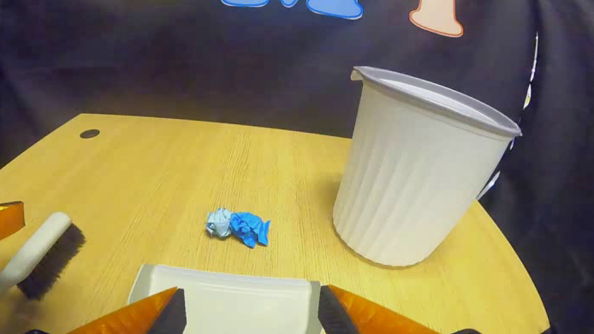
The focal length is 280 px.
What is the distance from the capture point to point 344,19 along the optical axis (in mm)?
571

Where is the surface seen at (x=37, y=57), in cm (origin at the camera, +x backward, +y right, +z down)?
(-47.3, -75.5, -39.8)

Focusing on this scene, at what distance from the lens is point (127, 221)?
1.119 ft

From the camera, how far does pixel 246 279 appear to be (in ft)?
0.977

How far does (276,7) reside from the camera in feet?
1.784

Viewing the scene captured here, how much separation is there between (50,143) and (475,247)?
99.5cm

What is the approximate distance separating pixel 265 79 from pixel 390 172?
48.1 centimetres

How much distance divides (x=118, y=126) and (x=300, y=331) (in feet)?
2.256

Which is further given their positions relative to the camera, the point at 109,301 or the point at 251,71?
the point at 251,71

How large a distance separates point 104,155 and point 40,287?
367mm

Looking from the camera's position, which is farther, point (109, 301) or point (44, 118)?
point (44, 118)

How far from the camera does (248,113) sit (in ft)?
2.347

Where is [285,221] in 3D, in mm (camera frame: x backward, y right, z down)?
(-420, -17, 96)

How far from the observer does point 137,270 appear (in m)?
0.273

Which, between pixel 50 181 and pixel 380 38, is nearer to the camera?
pixel 50 181

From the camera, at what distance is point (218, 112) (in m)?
0.705

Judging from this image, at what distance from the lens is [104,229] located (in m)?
0.313

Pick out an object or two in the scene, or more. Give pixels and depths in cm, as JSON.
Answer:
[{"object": "dustpan", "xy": [234, 324], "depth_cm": 24.1}, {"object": "trash", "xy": [238, 227], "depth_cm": 35.2}, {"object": "garbage bin", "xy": [418, 182], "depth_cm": 27.5}]
